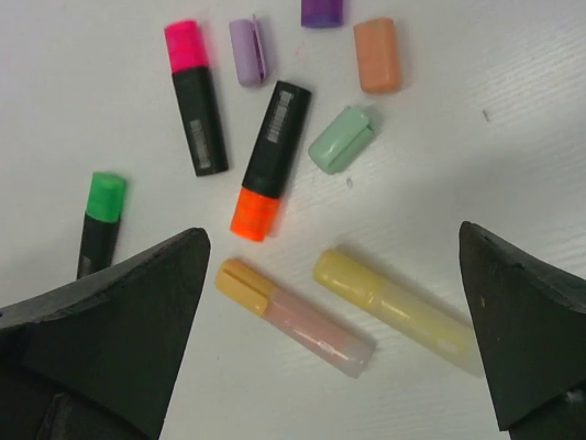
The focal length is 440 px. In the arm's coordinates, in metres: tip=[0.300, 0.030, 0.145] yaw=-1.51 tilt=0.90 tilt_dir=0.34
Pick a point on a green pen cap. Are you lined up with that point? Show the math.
Green pen cap: pixel (107, 195)
Where the gripper would land if lowered straight down: (406, 204)
Error right in the picture ≈ -0.221 m
Error up in the picture ≈ 0.005 m
Picture right, in the arm's axes = (cos(yaw), sin(yaw)) = (cos(-1.51), sin(-1.51)) = (0.061, -0.998)
Picture up, in the arm's axes = (-sin(yaw), cos(yaw)) = (0.998, 0.061)
Move = error right × picture right + error up × picture up = -0.221 × (0.061, -0.998) + 0.005 × (0.998, 0.061) = (-0.008, 0.221) m
Goal = tip + move = (0.300, 0.030) + (-0.008, 0.221) = (0.292, 0.251) m
Length of the move = √((-0.008)² + 0.221²) = 0.221 m
Lined up (within 0.02 m)? 0.221 ≥ 0.02, so no
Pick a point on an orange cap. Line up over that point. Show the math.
Orange cap: pixel (255, 209)
Where the gripper would land if lowered straight down: (406, 204)
Error right in the picture ≈ -0.095 m
Error up in the picture ≈ -0.003 m
Picture right, in the arm's axes = (cos(yaw), sin(yaw)) = (cos(-1.51), sin(-1.51)) = (0.061, -0.998)
Picture up, in the arm's axes = (-sin(yaw), cos(yaw)) = (0.998, 0.061)
Move = error right × picture right + error up × picture up = -0.095 × (0.061, -0.998) + (-0.003) × (0.998, 0.061) = (-0.009, 0.095) m
Goal = tip + move = (0.300, 0.030) + (-0.009, 0.095) = (0.291, 0.125) m
Length of the move = √((-0.009)² + 0.095²) = 0.095 m
Already lined up (within 0.02 m)? 0.095 ≥ 0.02, so no
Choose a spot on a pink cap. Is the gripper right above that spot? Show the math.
Pink cap: pixel (183, 35)
Where the gripper would land if lowered straight down: (406, 204)
Error right in the picture ≈ -0.143 m
Error up in the picture ≈ 0.113 m
Picture right, in the arm's axes = (cos(yaw), sin(yaw)) = (cos(-1.51), sin(-1.51)) = (0.061, -0.998)
Picture up, in the arm's axes = (-sin(yaw), cos(yaw)) = (0.998, 0.061)
Move = error right × picture right + error up × picture up = -0.143 × (0.061, -0.998) + 0.113 × (0.998, 0.061) = (0.104, 0.150) m
Goal = tip + move = (0.300, 0.030) + (0.104, 0.150) = (0.404, 0.180) m
Length of the move = √(0.104² + 0.150²) = 0.183 m
Lined up (within 0.02 m)? 0.183 ≥ 0.02, so no
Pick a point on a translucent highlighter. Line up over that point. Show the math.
Translucent highlighter: pixel (346, 351)
Where the gripper would land if lowered straight down: (406, 204)
Error right in the picture ≈ -0.038 m
Error up in the picture ≈ -0.093 m
Picture right, in the arm's axes = (cos(yaw), sin(yaw)) = (cos(-1.51), sin(-1.51)) = (0.061, -0.998)
Picture up, in the arm's axes = (-sin(yaw), cos(yaw)) = (0.998, 0.061)
Move = error right × picture right + error up × picture up = -0.038 × (0.061, -0.998) + (-0.093) × (0.998, 0.061) = (-0.095, 0.032) m
Goal = tip + move = (0.300, 0.030) + (-0.095, 0.032) = (0.205, 0.062) m
Length of the move = √((-0.095)² + 0.032²) = 0.100 m
Already lined up (within 0.02 m)? 0.100 ≥ 0.02, so no
